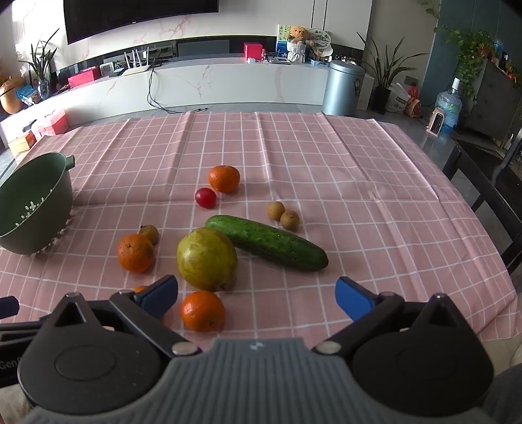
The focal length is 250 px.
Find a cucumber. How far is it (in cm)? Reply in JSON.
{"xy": [283, 248], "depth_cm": 27.1}
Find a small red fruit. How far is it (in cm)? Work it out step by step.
Position in the image: (205, 198)
Edge pixels: (195, 195), (216, 200)
Size in the image = sqrt((216 - 195)**2 + (200 - 195)**2) = 22 px
Physical size ~ 3.1 cm
Depth = focal length * physical size / size in the image = 250 * 3.1 / 22 = 35.2 cm
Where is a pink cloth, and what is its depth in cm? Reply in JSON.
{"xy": [392, 225], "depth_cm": 34.5}
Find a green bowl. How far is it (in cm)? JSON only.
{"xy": [49, 199], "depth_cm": 24.4}
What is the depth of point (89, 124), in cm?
144.4
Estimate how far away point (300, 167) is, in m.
0.43
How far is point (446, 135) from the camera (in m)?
1.71
